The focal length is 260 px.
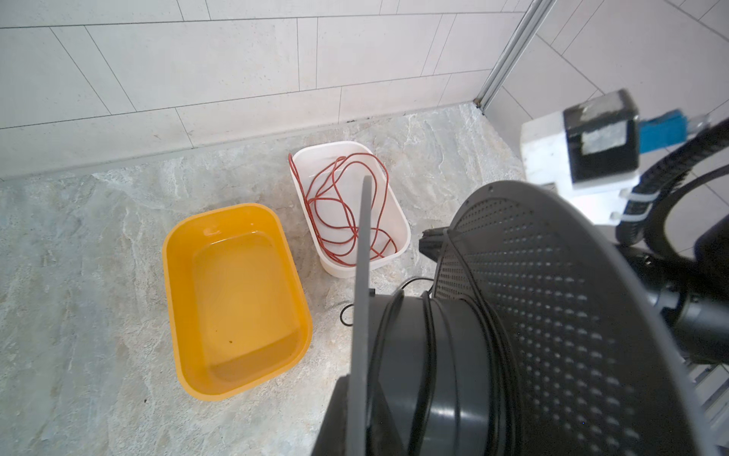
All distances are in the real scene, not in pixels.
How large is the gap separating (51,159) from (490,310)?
2.312 ft

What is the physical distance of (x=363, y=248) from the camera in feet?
0.29

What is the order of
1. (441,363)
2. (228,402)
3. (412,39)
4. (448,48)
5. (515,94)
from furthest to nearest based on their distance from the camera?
(515,94)
(448,48)
(412,39)
(228,402)
(441,363)

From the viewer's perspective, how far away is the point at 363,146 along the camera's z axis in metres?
0.50

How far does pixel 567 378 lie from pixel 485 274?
0.05 m

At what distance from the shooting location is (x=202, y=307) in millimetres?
385

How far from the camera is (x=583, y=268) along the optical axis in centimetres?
7.3

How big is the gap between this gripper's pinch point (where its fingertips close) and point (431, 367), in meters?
0.04

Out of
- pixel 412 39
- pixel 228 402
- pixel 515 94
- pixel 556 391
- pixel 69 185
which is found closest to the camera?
pixel 556 391

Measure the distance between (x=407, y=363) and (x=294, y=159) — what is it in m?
0.42

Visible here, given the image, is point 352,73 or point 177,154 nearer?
point 177,154

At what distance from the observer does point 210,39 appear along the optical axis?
40.9 cm

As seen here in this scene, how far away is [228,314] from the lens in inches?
15.26

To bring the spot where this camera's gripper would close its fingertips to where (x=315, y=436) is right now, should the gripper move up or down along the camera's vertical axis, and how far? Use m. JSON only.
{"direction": "down", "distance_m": 0.191}

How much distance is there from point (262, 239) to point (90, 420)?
0.30 metres

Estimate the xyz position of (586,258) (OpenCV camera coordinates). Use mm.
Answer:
(67, 4, 72)

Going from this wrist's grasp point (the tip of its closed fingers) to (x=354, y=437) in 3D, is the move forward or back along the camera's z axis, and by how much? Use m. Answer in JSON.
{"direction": "back", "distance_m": 0.035}

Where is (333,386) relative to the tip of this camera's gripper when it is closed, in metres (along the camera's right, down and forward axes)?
(-0.026, 0.144, 0.277)

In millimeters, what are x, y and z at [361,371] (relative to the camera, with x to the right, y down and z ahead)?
(2, 30, 63)

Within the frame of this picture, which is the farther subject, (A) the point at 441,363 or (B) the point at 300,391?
(B) the point at 300,391

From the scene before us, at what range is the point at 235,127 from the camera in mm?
544

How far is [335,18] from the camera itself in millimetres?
455

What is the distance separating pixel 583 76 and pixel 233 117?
2.492 feet

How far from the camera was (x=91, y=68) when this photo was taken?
0.38 meters

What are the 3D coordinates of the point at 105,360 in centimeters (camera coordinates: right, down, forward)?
(-33.3, 14.8, 34.2)

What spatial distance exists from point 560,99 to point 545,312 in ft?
2.49

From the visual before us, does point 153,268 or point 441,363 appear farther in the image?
point 153,268
